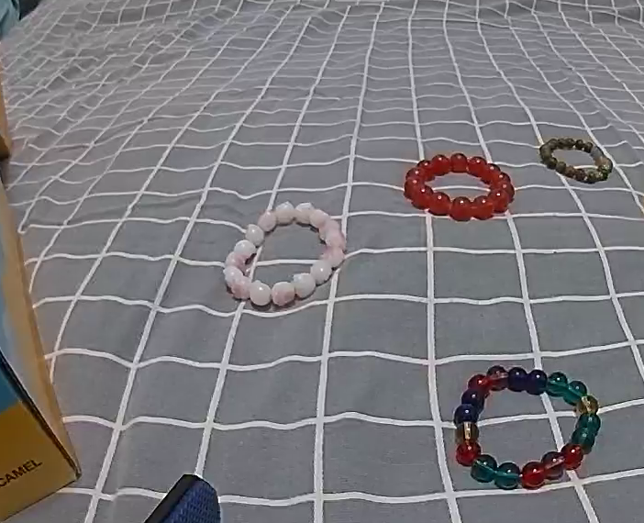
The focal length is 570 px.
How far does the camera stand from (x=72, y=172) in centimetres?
43.8

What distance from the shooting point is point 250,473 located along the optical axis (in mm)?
209

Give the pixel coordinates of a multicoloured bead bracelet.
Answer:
(527, 428)

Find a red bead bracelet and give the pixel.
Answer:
(459, 186)

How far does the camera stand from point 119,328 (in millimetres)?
283

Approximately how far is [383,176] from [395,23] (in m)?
0.497

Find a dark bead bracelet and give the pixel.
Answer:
(575, 159)

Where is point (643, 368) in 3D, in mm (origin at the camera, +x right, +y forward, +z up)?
(149, 229, -48)

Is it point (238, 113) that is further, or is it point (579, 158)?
point (238, 113)

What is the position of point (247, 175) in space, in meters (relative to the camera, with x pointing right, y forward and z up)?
(-0.054, 0.395, 0.060)

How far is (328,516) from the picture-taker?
0.190 metres

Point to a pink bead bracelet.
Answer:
(286,255)

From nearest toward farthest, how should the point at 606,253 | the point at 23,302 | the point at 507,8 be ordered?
1. the point at 23,302
2. the point at 606,253
3. the point at 507,8

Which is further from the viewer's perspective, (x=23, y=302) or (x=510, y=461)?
(x=23, y=302)

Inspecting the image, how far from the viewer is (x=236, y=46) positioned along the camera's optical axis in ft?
2.379

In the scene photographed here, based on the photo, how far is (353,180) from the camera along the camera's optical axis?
377mm

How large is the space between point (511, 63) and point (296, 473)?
1.866ft

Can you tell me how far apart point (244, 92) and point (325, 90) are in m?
0.082

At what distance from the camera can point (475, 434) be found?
0.706 feet

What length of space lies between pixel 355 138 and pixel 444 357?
230 mm

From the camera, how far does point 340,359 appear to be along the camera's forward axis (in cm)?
25.5
